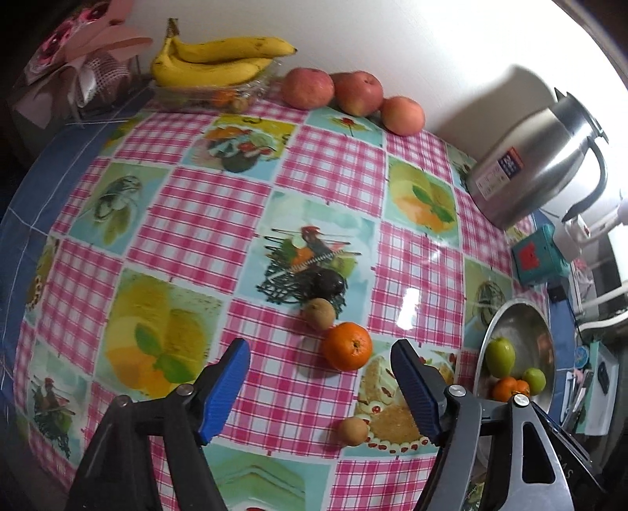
[request] How far is the brown fruit at pixel (321,313) from where the picture was taken? I need it in cm. A rough figure will do.
[reply] Estimated at 19 centimetres.
[request] how wide is the brown fruit at pixel (321,313), more than 6 centimetres? (yes/no)
[reply] No.
[request] dist the dark fruit at pixel (329,284) to the brown fruit at pixel (321,313)? I need it in cm. A rough figure will do.
[reply] That's roughly 3 centimetres.
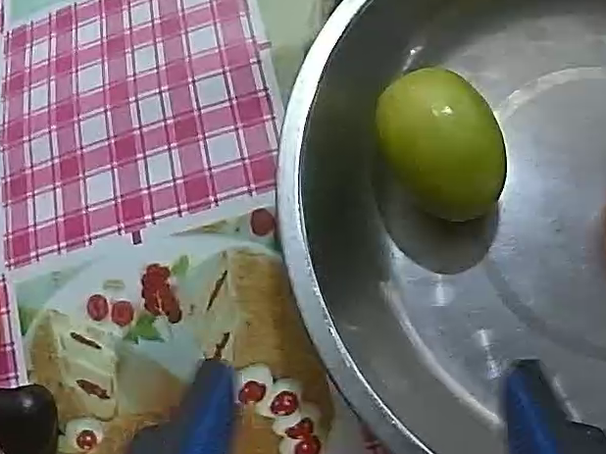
[request] How far is the green fruit from where the picture was taken? I need it in cm. A rough figure will do.
[reply] Estimated at 18 centimetres.
[request] how wide is the green fruit, more than 7 centimetres? (yes/no)
[reply] No.
